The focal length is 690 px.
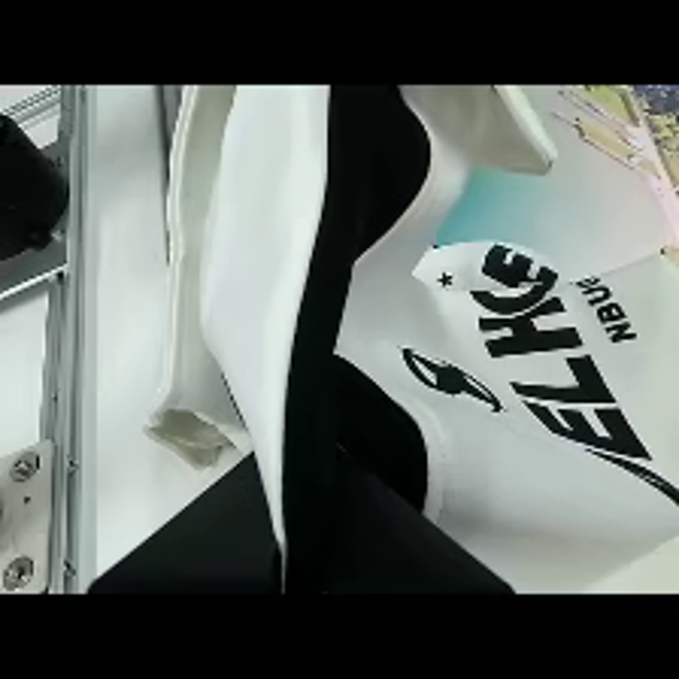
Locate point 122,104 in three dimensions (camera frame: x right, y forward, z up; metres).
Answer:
(-0.183, 0.741, 0.290)

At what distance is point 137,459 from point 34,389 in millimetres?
127

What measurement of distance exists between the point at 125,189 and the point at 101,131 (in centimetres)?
11.9

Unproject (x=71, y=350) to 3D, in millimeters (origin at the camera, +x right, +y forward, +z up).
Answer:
(-174, 540, 21)

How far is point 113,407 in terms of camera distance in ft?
1.631

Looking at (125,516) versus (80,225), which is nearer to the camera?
(125,516)

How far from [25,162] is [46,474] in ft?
0.929

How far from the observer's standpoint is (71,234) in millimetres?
618

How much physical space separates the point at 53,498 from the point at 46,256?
0.244m

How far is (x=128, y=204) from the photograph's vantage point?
632 mm

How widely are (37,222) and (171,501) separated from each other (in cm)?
31.6

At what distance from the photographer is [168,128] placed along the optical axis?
0.678m

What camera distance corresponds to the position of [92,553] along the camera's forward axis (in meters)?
0.431

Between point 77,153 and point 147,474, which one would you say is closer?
point 147,474

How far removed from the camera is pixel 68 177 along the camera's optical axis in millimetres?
675

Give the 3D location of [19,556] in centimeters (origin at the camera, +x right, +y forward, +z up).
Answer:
(-17.3, 43.7, -11.3)

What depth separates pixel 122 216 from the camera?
24.60 inches

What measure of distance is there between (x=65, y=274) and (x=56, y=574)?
0.894 ft

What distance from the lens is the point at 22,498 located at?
18.20 inches

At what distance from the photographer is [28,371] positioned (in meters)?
0.549
